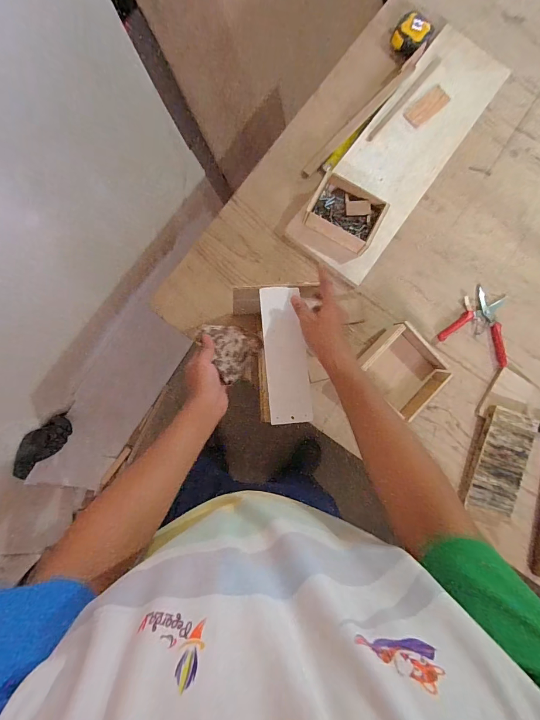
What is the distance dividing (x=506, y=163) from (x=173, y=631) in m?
1.064

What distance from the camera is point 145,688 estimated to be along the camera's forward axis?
0.187 meters

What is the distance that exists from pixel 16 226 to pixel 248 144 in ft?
2.716

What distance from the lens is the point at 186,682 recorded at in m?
0.191

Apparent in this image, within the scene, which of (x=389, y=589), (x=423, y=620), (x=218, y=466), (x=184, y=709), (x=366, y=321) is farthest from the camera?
(x=366, y=321)

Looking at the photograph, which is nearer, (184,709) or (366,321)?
(184,709)

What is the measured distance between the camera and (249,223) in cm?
74.3

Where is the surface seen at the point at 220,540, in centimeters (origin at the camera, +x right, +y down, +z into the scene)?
(-4.9, 17.8, 34.3)

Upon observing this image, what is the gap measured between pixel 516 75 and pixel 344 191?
0.565 meters

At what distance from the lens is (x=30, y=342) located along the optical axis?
0.992 meters

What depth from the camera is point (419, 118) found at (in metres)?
0.781

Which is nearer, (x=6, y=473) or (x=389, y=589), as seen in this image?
(x=389, y=589)

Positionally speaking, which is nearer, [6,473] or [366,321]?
[366,321]

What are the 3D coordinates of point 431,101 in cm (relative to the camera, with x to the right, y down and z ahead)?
(36.5, -58.4, 78.6)

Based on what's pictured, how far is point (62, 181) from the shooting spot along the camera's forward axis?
901 millimetres

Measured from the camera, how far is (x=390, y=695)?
192mm

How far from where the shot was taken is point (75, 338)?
1064 mm

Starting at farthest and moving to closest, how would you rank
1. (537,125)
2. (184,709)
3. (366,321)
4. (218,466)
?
(537,125)
(366,321)
(218,466)
(184,709)

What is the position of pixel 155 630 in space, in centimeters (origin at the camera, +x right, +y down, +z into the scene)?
(-7.2, 17.0, 21.9)

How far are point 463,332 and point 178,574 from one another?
2.358ft

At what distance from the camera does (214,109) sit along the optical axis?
3.829 ft

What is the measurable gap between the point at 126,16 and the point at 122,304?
72.5 centimetres

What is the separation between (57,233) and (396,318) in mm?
907
